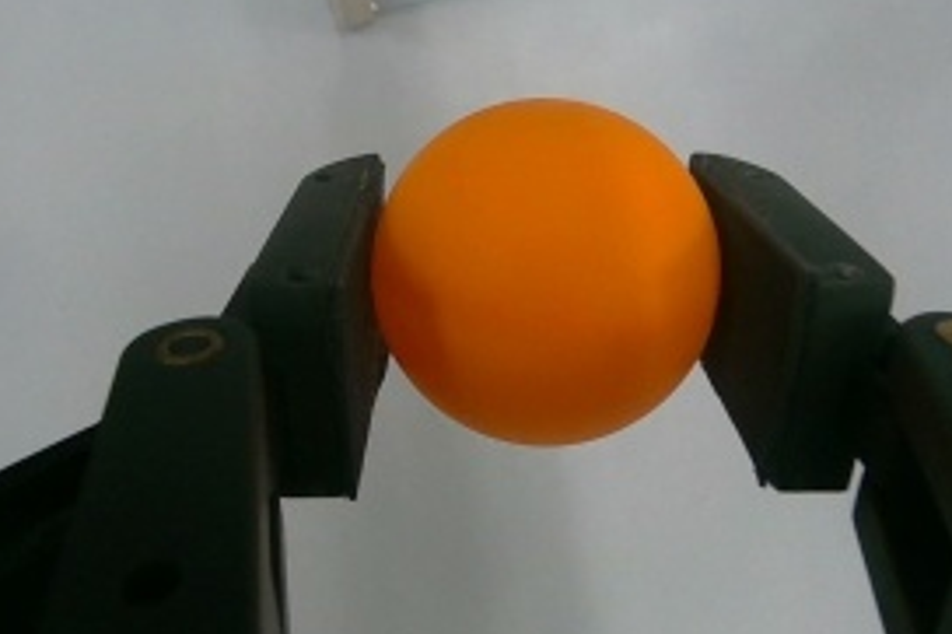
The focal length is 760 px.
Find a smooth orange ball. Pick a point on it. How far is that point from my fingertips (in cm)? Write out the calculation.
Where the fingertips would meet: at (541, 292), depth ≈ 11.2 cm
Smooth orange ball: at (547, 250), depth ≈ 8.8 cm
Forward = object depth − fingertip depth = 8.8 − 11.2 = -2.4 cm
Right of the fingertips ≈ -0.1 cm
Down from the fingertips ≈ -0.7 cm
Distance = √(forward² + right² + down²) = √((-2.4)² + (-0.1)² + (-0.7)²) = 2.5 cm
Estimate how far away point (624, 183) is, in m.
0.091
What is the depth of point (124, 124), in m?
0.243
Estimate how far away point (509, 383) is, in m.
0.090
